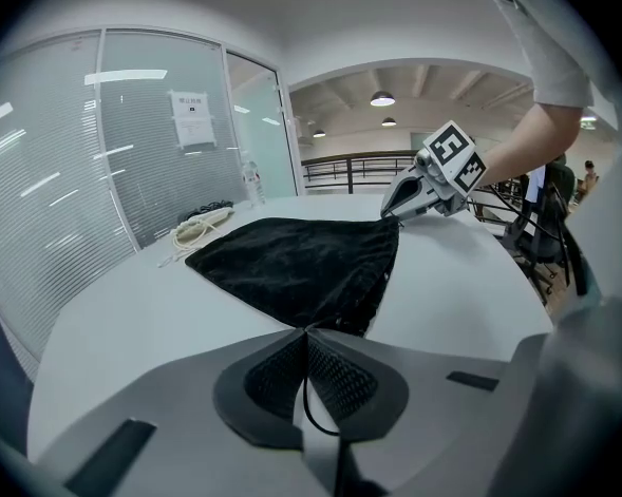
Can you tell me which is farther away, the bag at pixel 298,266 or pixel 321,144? Pixel 321,144.
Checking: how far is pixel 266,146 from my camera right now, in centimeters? Approximately 174.0 centimeters.
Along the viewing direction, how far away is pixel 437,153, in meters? Approximately 0.185 meters.
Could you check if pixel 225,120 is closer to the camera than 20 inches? No.
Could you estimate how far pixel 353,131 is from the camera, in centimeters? Approximately 428.4 centimeters.
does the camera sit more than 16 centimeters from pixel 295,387 No.
